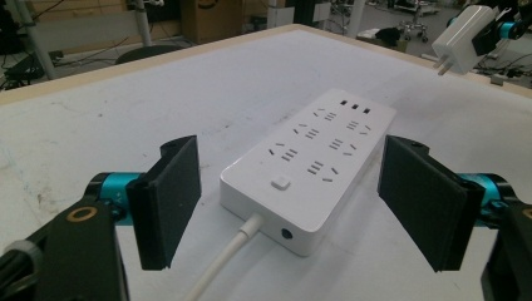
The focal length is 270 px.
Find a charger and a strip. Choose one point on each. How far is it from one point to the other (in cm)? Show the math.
Charger: pixel (461, 38), depth ≈ 26.7 cm
Strip: pixel (310, 168), depth ≈ 22.6 cm
Difference across the image ≈ 20.1 cm
Depth difference = 26.7 - 22.6 = 4.1 cm
Total distance = sqrt(difference across the image^2 + depth difference^2) = sqrt(20.1^2 + 4.1^2) = 20.5 cm
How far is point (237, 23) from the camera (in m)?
2.757
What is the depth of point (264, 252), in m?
0.196
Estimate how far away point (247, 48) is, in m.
0.540
